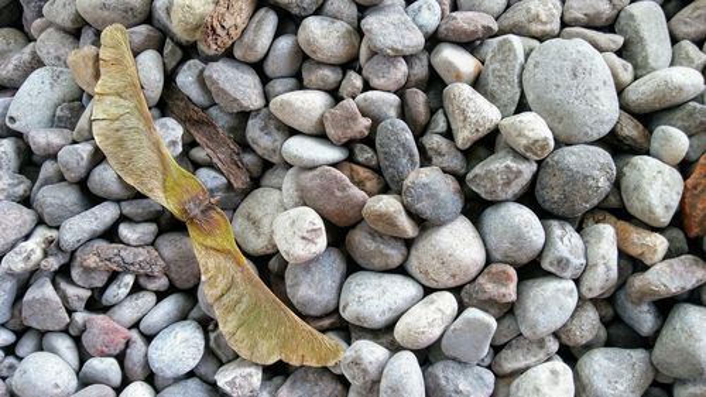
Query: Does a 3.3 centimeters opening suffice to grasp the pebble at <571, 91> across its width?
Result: Yes
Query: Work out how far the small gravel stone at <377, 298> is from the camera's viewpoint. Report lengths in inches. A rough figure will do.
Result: About 8 inches from the camera.
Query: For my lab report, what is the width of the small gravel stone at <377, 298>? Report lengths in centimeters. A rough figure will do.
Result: The small gravel stone at <377, 298>: about 1 centimeter.
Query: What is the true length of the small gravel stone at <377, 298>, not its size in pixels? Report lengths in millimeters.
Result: around 16 millimeters
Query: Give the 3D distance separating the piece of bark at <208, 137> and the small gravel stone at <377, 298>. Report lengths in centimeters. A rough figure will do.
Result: Around 5 centimeters, point to point.
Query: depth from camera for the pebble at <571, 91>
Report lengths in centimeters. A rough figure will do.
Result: 20 centimeters from the camera.
